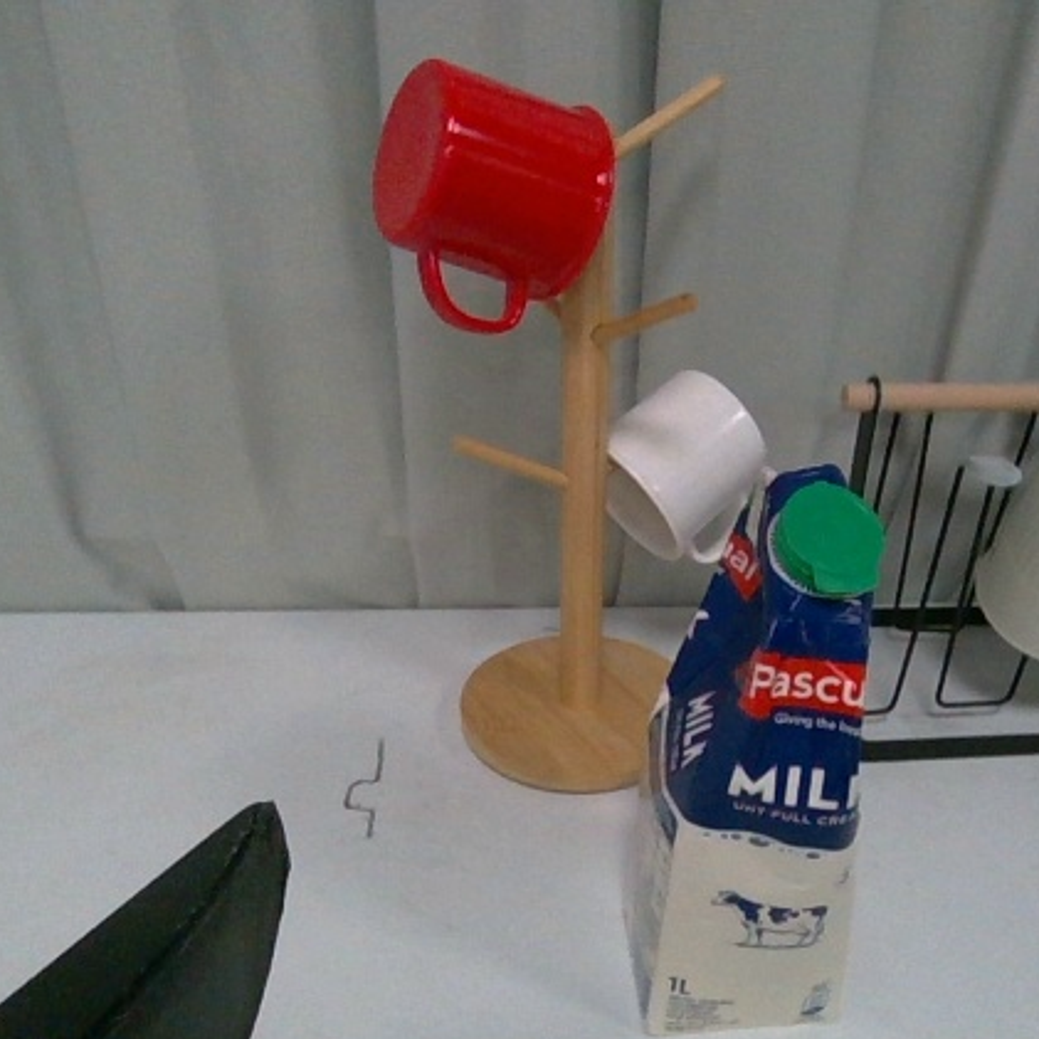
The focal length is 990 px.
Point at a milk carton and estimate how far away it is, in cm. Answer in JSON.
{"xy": [741, 869], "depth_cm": 31.2}
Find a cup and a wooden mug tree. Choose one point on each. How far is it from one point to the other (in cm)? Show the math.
Cup: pixel (489, 173), depth ≈ 34.1 cm
Wooden mug tree: pixel (556, 709), depth ≈ 52.1 cm
Offset in the image plane ≈ 20.5 cm
Depth offset = 52.1 - 34.1 = 18.0 cm
Distance = √(offset in the image plane² + depth offset²) = √(20.5² + 18.0²) = 27.3 cm
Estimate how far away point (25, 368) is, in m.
0.505
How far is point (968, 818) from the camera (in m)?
0.476
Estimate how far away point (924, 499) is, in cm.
56.5
